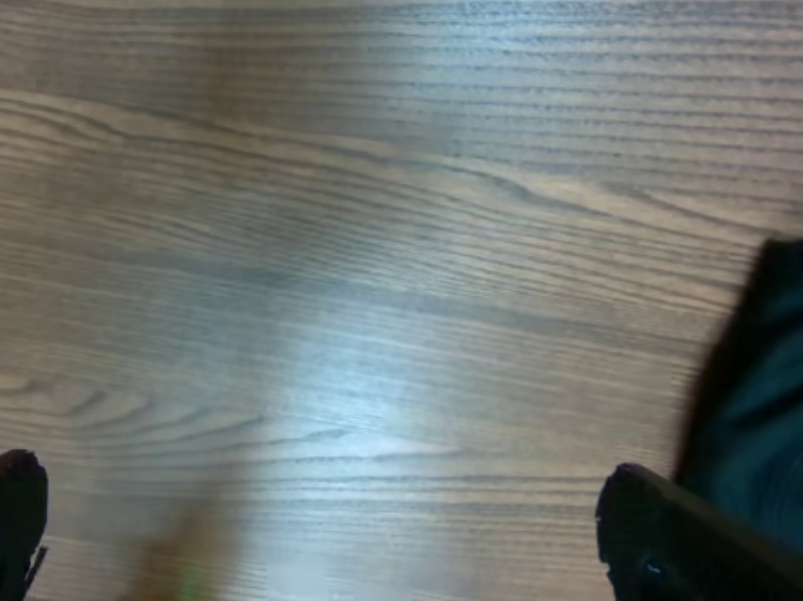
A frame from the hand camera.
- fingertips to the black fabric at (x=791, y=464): 32 cm.
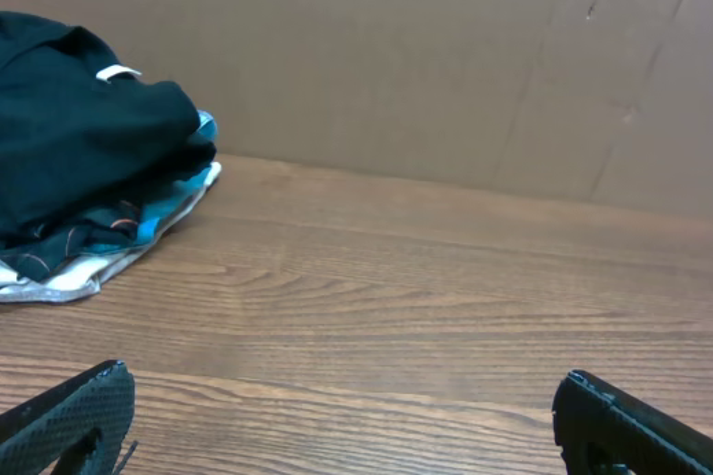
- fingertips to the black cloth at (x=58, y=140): 31 cm.
